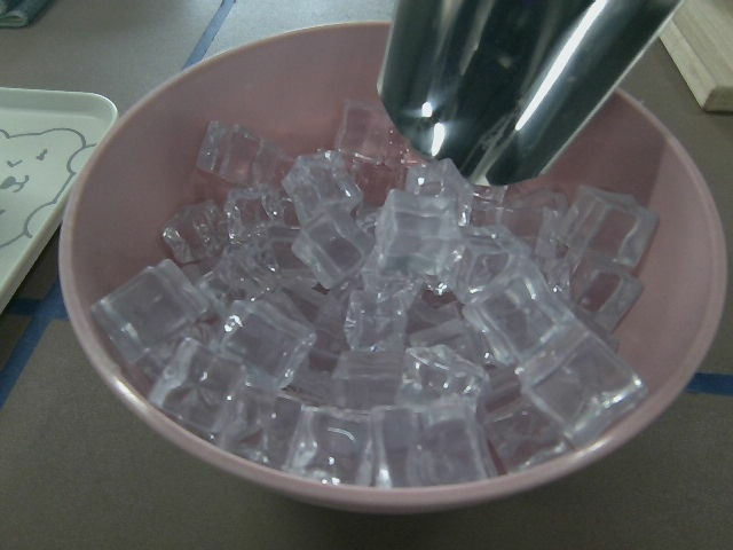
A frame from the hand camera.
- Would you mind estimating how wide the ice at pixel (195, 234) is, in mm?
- 24mm.
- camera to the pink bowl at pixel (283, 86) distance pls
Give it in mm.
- 225mm.
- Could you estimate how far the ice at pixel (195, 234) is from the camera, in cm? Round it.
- 21cm.
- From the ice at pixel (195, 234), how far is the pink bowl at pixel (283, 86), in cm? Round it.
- 7cm.
